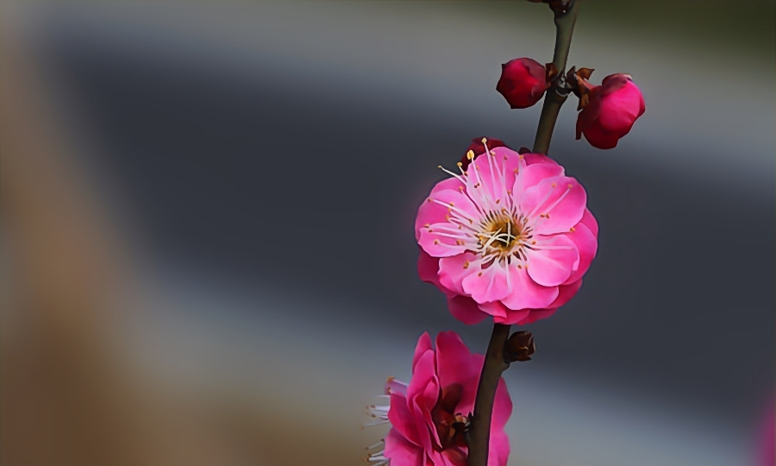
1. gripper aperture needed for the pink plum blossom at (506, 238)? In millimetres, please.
It measures about 25mm.
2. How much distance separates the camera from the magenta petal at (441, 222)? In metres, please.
About 0.155m.
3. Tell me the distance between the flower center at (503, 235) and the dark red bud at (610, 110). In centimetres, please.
2.3cm
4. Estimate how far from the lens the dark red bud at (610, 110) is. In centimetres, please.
That's 14.2cm.
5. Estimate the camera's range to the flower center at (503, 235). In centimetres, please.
About 15.2cm.
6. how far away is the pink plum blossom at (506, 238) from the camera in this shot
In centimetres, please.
Its depth is about 15.2cm.
